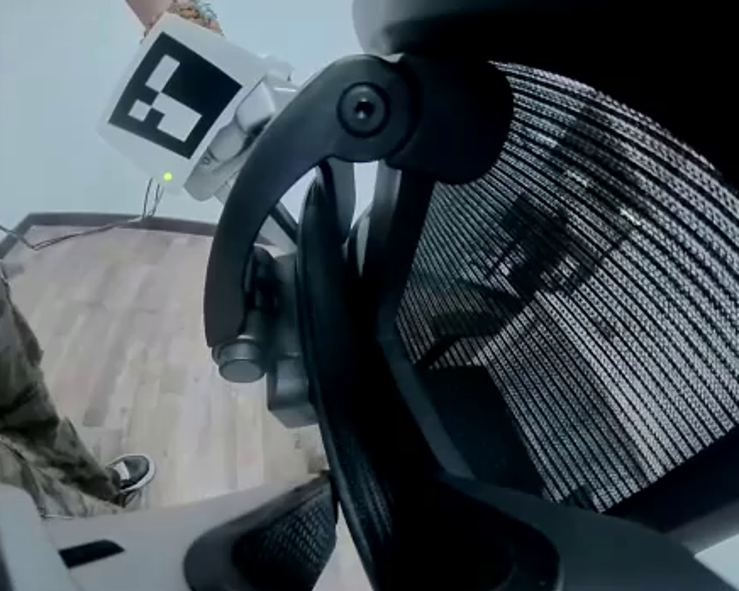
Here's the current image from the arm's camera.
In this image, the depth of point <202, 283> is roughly 127.3 centimetres.
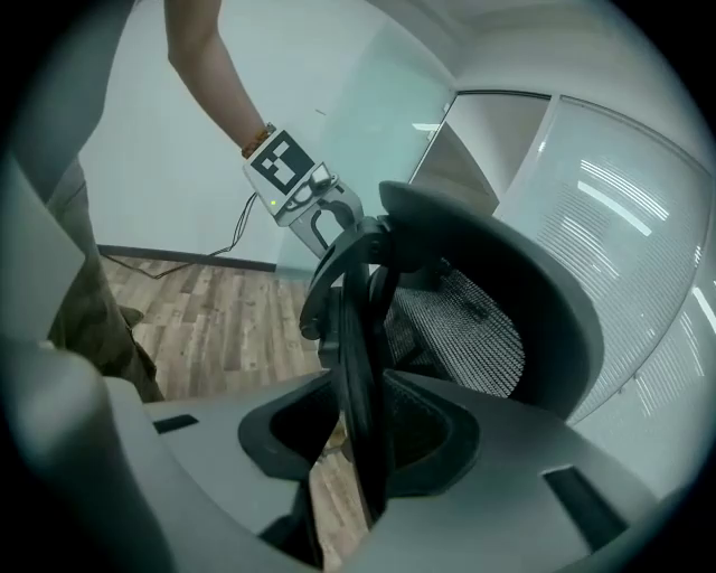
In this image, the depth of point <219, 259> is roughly 128.0 centimetres.
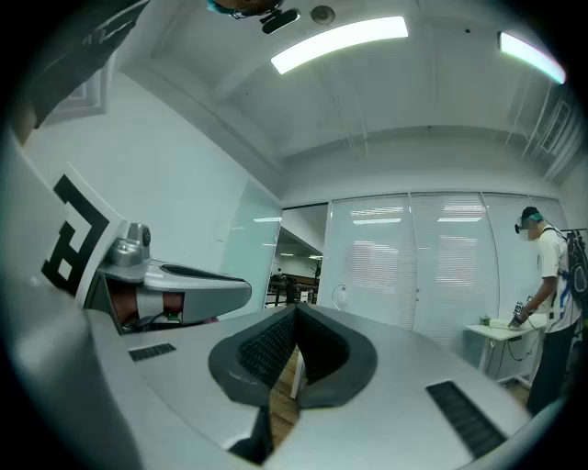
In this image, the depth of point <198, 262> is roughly 134.7 centimetres.
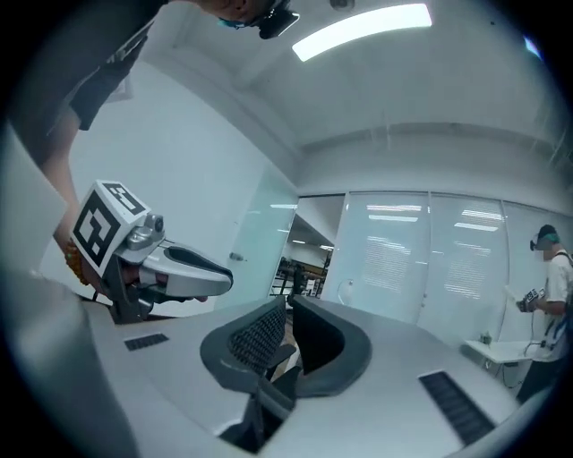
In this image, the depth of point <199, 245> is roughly 138.4 centimetres.
